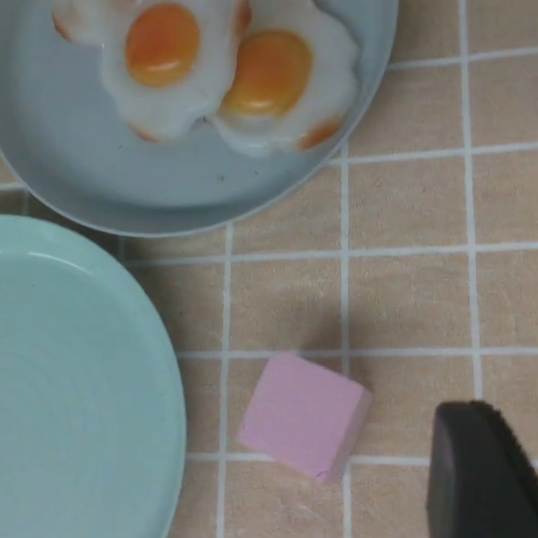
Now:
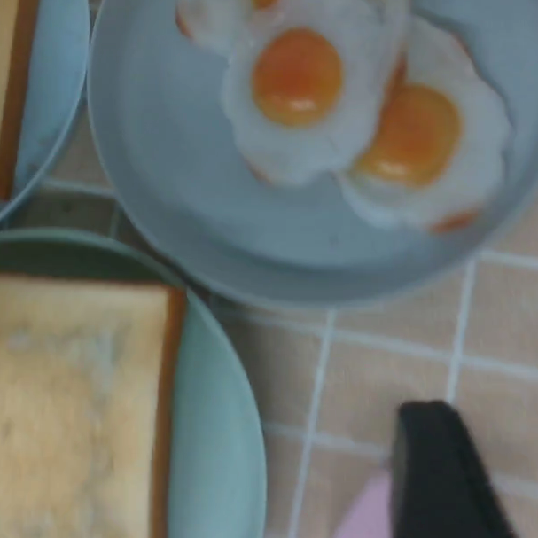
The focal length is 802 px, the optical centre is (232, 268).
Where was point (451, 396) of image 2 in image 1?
[346, 288]
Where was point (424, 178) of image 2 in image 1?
[288, 104]
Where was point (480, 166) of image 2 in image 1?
[333, 81]
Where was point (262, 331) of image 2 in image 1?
[169, 272]
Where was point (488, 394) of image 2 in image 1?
[381, 280]
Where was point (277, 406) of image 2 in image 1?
[193, 336]
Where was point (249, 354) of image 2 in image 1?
[161, 296]
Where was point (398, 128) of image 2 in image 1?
[256, 67]
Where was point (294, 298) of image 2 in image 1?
[187, 227]
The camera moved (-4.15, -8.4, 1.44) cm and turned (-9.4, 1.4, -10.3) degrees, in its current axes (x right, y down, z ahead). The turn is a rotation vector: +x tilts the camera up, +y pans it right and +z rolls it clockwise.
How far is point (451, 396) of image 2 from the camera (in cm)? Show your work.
In image 1: (346, 288)
Lens distortion: small
Without the rotation = (346, 288) rotated by (9.4, -1.4, 10.3) degrees = (333, 175)
Disparity in y = 175 - 396 = -221 px
Pixels from centre = 175 - 268 = -93 px
Depth = (focal length × move down - pixels from centre × move ahead) / disparity = (802 × (-8.4) - (-93) × 1.44) / (-221) = (-6736.8 - (-133.92)) / (-221) = -6602.88 / (-221) = 29.9 cm
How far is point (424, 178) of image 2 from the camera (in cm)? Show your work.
In image 1: (288, 104)
Lens distortion: small
Without the rotation = (288, 104) rotated by (9.4, -1.4, 10.3) degrees = (312, -26)
Disparity in y = -26 - 178 = -204 px
Pixels from centre = -26 - 268 = -294 px
Depth = (focal length × move down - pixels from centre × move ahead) / disparity = (802 × (-8.4) - (-294) × 1.44) / (-204) = (-6736.8 - (-423.36)) / (-204) = -6313.44 / (-204) = 30.9 cm
